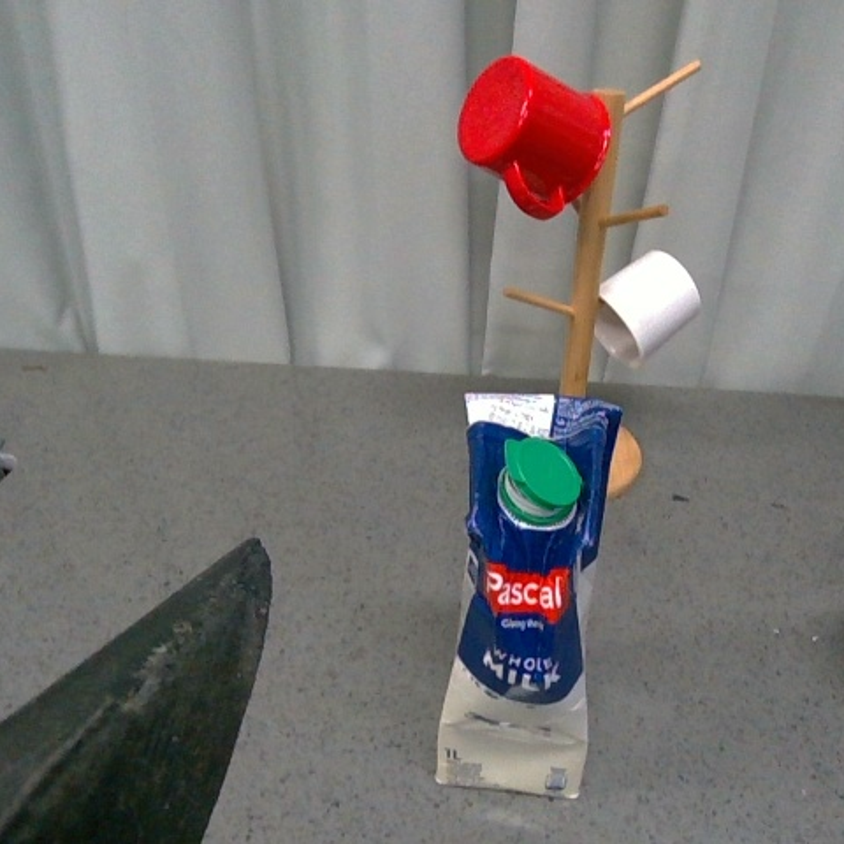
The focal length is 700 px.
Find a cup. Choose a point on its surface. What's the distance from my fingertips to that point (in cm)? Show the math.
Where the fingertips would meet: pixel (553, 581), depth ≈ 10.2 cm
Cup: pixel (533, 130), depth ≈ 40.4 cm
Forward = object depth − fingertip depth = 40.4 − 10.2 = 30.2 cm
Right of the fingertips ≈ 1.5 cm
Down from the fingertips ≈ -19.6 cm
Straight-line distance = √(forward² + right² + down²) = √(30.2² + 1.5² + (-19.6)²) = 36.0 cm
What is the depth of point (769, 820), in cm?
35.3
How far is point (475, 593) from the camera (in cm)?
28.0
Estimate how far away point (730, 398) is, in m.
0.713
